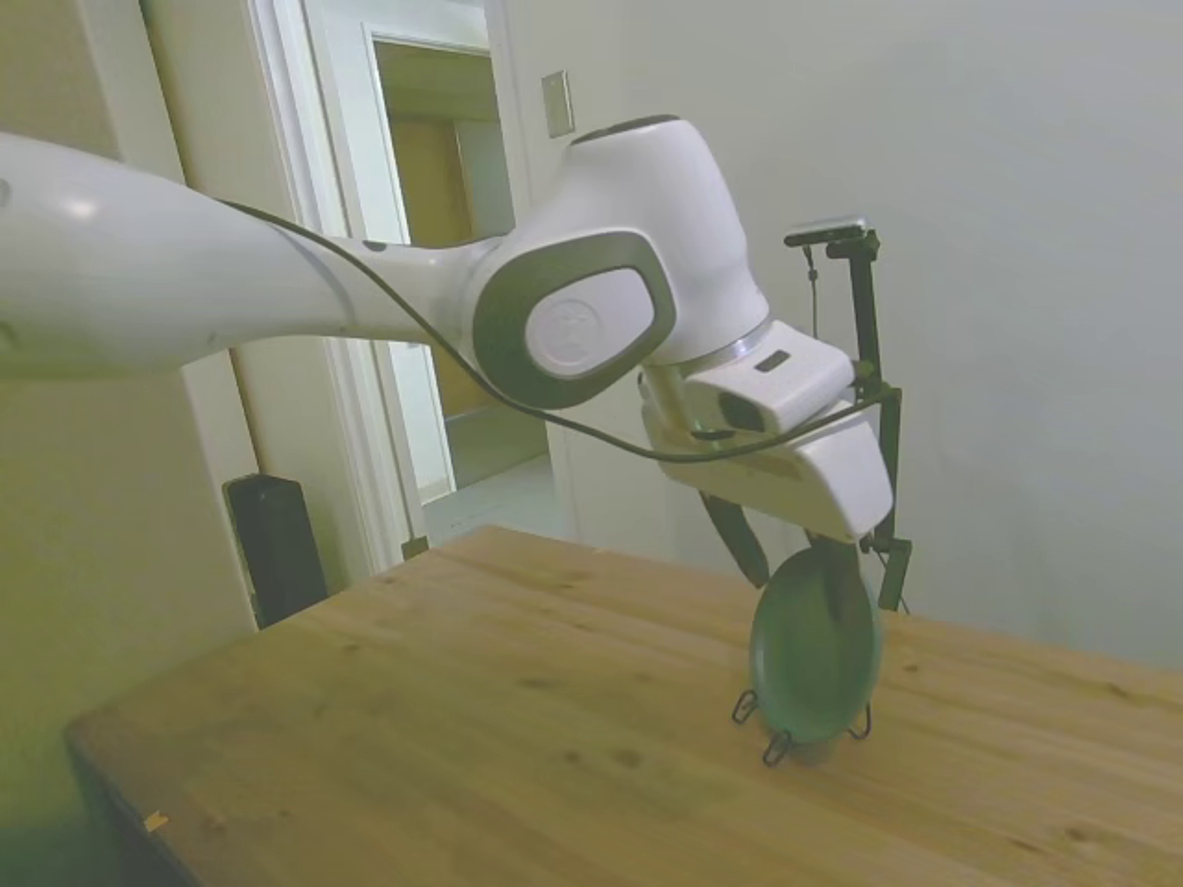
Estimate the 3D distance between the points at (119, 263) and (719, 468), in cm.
35.5
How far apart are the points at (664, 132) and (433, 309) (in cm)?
18.4
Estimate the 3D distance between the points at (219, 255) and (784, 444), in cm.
30.8
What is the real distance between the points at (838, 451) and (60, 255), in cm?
37.3
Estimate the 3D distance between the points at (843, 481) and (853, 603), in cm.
13.3
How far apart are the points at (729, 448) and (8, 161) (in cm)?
39.1
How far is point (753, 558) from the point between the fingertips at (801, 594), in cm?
4.5
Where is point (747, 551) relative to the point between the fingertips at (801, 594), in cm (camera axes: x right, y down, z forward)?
-3.5, -2.8, 2.2
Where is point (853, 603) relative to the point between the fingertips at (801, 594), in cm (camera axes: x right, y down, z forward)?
2.2, -0.3, -4.6
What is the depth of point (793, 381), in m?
0.394
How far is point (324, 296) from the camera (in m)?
0.441
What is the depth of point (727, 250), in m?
0.403
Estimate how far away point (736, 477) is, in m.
0.482
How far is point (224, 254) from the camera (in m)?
0.365
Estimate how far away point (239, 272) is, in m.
0.381
